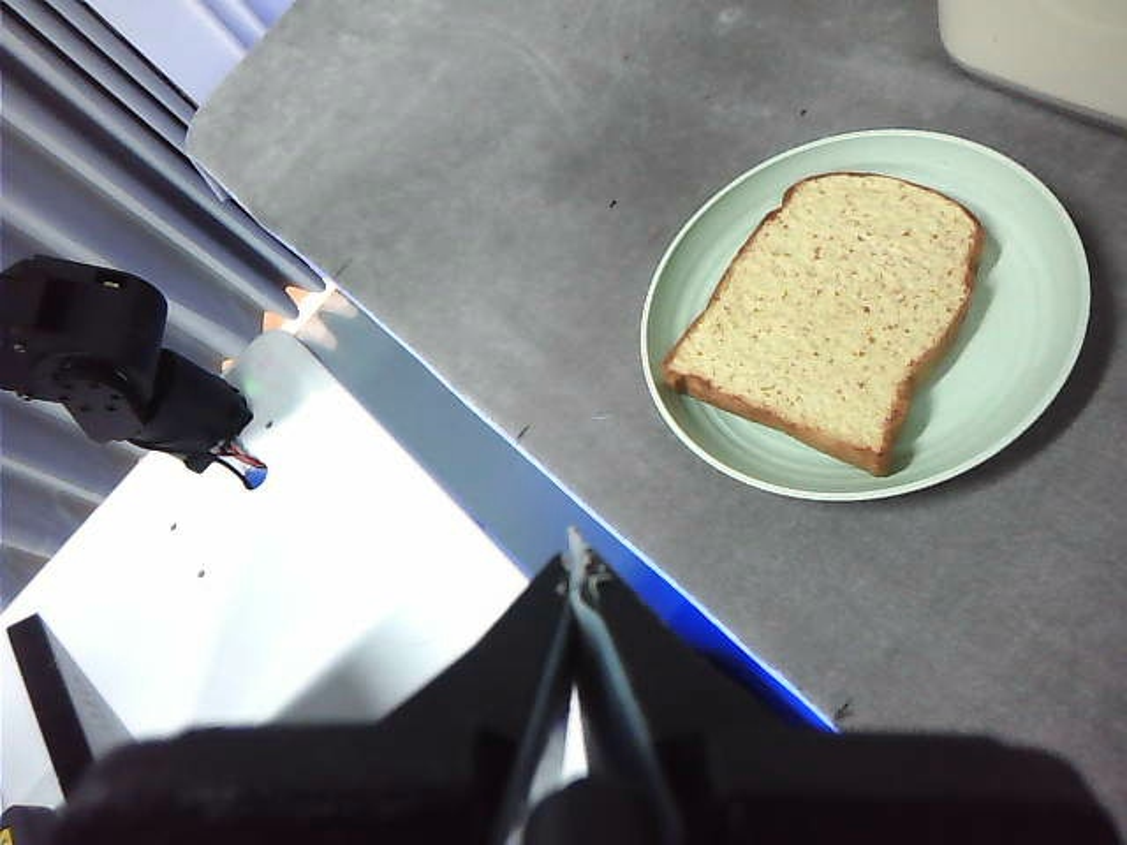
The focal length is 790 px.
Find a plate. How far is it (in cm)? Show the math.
Position in the image: (1011, 360)
Opposite edges: (643, 315), (1087, 315)
Apparent size = 1087 − 643 = 444 px
Actual size ≈ 19.7 cm
Depth = focal length × actual size ÷ apparent size = 790 × 19.7 ÷ 444 = 35.1 cm
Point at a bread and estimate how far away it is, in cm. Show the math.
Position in the image: (842, 298)
Opposite edges: (735, 257), (938, 354)
Apparent size = √((938 − 735)² + (354 − 257)²) = 225 px
Actual size ≈ 11.0 cm
Depth = focal length × actual size ÷ apparent size = 790 × 11.0 ÷ 225 = 38.6 cm
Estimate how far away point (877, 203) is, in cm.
38.9
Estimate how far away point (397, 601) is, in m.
0.43
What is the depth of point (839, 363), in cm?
36.1
